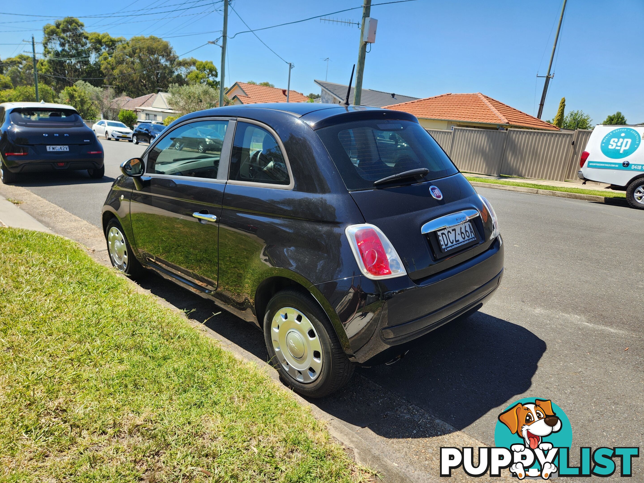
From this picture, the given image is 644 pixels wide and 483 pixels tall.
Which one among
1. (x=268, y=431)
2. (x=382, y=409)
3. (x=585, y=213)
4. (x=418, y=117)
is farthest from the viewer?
(x=418, y=117)

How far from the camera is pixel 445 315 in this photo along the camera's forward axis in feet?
8.97

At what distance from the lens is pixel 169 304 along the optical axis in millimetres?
4083

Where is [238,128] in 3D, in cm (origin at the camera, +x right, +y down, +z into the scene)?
(-60, -81, 322)

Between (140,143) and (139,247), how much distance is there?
28.3 meters

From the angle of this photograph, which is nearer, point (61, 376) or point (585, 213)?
point (61, 376)

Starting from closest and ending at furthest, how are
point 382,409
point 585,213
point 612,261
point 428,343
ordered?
point 382,409
point 428,343
point 612,261
point 585,213

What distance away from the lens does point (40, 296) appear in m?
3.69

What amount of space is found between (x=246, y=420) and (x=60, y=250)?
11.9ft

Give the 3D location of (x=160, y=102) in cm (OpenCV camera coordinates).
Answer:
(-2530, -2182, 6989)

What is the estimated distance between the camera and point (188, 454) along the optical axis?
7.02 ft

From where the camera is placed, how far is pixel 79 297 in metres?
3.75

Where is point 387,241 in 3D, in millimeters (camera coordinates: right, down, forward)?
(363, -3, 2465)

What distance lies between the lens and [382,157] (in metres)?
2.91

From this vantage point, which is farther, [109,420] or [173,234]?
[173,234]

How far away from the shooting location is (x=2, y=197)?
8.46 metres

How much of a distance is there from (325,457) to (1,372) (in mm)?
2014

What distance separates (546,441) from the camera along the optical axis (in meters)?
2.49

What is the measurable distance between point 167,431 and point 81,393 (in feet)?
2.10

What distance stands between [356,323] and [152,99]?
80.6 meters

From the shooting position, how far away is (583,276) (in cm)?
519

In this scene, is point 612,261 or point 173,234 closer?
point 173,234

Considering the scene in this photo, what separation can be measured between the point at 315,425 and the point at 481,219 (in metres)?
1.77
